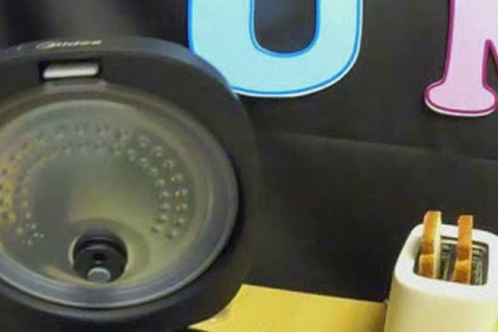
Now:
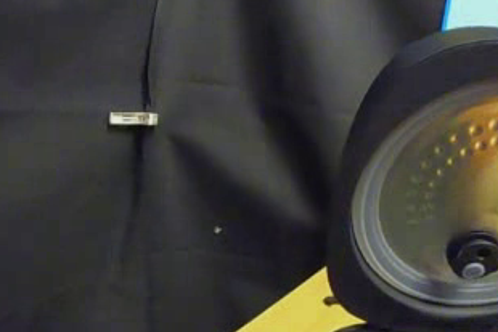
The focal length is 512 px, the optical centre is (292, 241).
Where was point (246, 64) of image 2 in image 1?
hidden
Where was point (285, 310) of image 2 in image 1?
hidden
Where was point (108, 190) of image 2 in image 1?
out of view
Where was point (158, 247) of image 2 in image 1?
out of view
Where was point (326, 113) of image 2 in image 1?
hidden
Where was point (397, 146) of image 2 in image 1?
out of view
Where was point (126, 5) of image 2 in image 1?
out of view
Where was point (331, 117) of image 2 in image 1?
hidden
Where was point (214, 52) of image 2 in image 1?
out of view
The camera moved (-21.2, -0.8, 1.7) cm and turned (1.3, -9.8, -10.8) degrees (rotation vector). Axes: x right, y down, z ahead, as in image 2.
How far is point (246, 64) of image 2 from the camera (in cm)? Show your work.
Match in image 1: hidden, so can't triangulate
Depth by eye ≈ 89.0 cm
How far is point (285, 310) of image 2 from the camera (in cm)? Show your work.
Match in image 1: hidden, so can't triangulate
Depth by eye ≈ 72.0 cm
